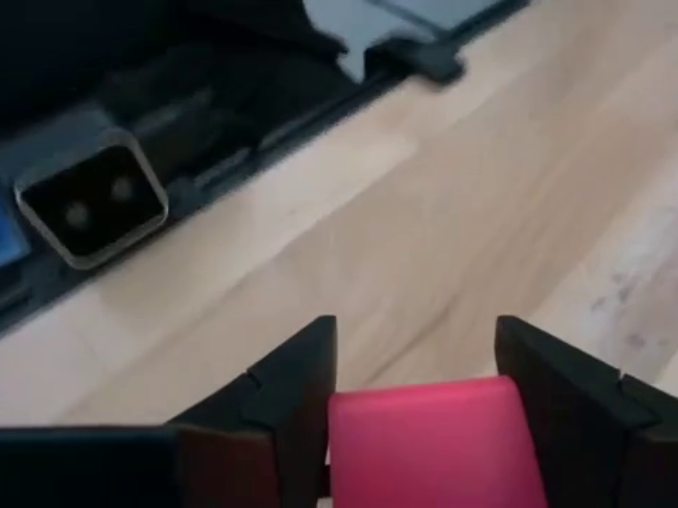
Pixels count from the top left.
farther-by pixel (562, 175) vs pixel (307, 356) - 5.2 inches
pixel (245, 136) rearward offset from the red block at pixel (434, 440) - 6.1 inches
pixel (250, 291)/pixel (315, 469) closer to camera - pixel (315, 469)
3D dist pixel (315, 469) to the red block at pixel (434, 440) - 0.9 inches
pixel (390, 339) z distance from camera - 6.7 inches
